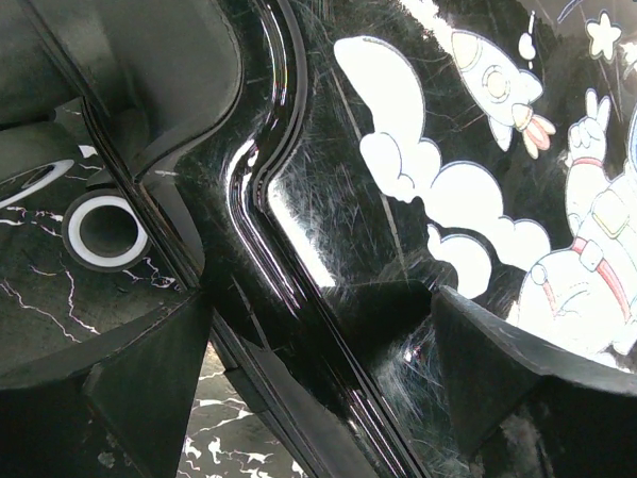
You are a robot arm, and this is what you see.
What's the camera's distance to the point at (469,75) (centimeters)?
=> 15.2 centimeters
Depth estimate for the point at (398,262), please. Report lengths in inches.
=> 5.6 inches
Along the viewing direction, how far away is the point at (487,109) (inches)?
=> 6.2 inches
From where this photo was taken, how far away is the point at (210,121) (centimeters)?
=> 11.8 centimeters
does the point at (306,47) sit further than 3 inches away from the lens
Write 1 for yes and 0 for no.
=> 1
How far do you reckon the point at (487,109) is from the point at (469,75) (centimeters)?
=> 1.5 centimeters
